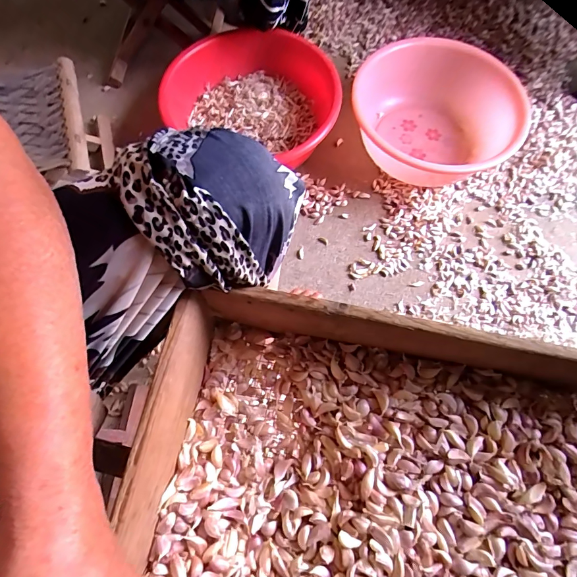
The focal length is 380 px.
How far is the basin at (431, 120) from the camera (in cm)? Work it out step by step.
Edges: (353, 111), (531, 112)
Physical span ≈ 38.7 cm
Span in pixels = √((531 - 353)² + (112 - 111)²) = 178 px
Depth = focal length · physical span / span in pixels = 380 · 38.7 / 178 = 82.6 cm
